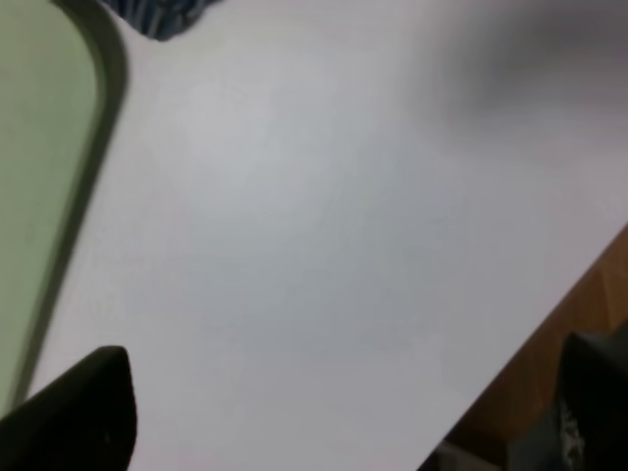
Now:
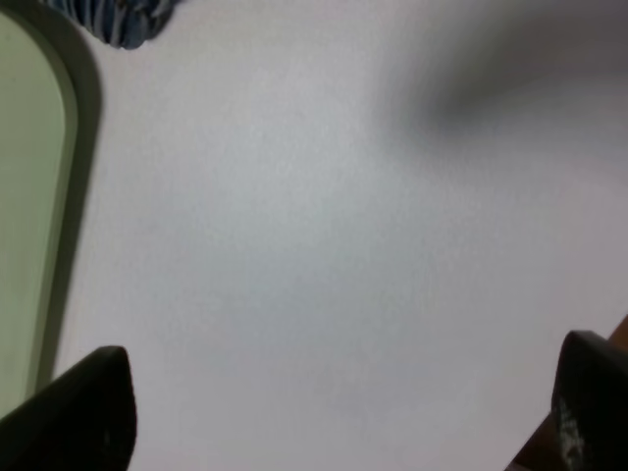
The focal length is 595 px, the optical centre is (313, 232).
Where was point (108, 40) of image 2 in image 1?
[145, 32]
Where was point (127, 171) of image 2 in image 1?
[144, 148]
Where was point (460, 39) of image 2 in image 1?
[448, 61]
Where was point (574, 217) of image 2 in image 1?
[528, 215]
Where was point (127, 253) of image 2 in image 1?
[136, 222]
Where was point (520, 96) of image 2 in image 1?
[493, 112]
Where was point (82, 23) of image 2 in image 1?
[123, 15]
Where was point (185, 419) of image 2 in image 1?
[174, 376]
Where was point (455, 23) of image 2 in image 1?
[445, 47]
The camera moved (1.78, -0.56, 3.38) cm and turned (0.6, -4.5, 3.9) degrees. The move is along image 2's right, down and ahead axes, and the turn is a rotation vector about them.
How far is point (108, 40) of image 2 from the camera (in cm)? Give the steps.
In image 1: (145, 32)
Lens distortion: small
With the camera's turn undone = (145, 32) rotated by (-0.6, 4.5, -3.9) degrees = (182, 53)
Disparity in x = 182 − 108 = 74 px
Pixels from centre = 182 − 313 = -131 px
Depth = (focal length × move right − pixels from centre × move ahead) / disparity = (595 × 1.78 − (-131) × 3.38) / 74 = (1059.1 − (-442.78)) / 74 = 1501.88 / 74 = 20.3 cm
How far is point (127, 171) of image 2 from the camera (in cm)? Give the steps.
In image 1: (144, 148)
Lens distortion: small
With the camera's turn undone = (144, 148) rotated by (-0.6, 4.5, -3.9) degrees = (189, 166)
Disparity in x = 189 − 127 = 62 px
Pixels from centre = 189 − 313 = -124 px
Depth = (focal length × move right − pixels from centre × move ahead) / disparity = (595 × 1.78 − (-124) × 3.38) / 62 = (1059.1 − (-419.12)) / 62 = 1478.22 / 62 = 23.8 cm
